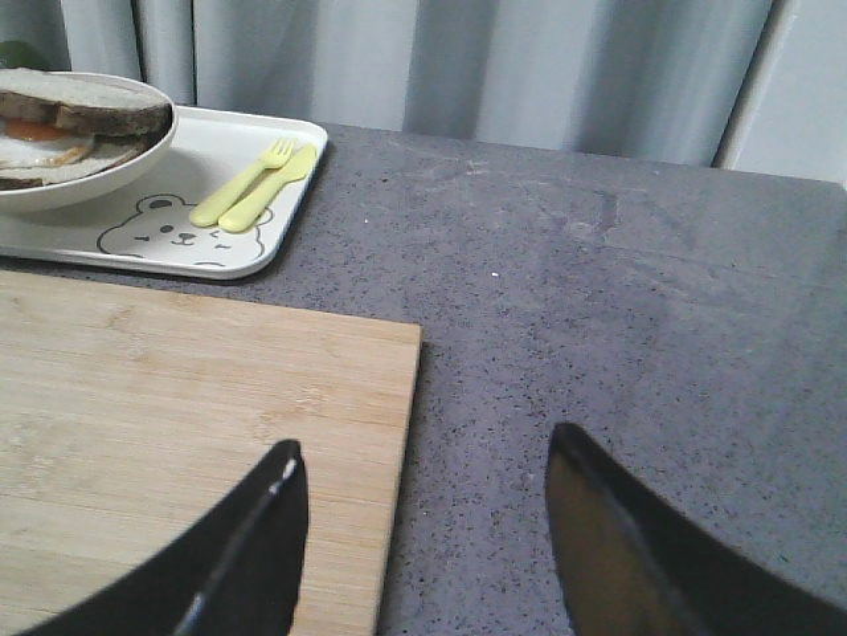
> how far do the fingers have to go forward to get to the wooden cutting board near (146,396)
I'd say 0.196 metres.
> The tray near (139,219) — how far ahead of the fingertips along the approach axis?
0.381 metres.
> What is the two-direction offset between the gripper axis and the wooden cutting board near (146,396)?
It's 0.143 metres to the left and 0.091 metres down.
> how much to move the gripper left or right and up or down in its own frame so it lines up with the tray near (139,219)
Aligning the claw with the tray near (139,219) in the gripper's frame takes 0.215 metres to the left and 0.043 metres down.
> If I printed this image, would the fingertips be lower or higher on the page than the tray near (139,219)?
In the image, the fingertips appear lower than the tray near (139,219).
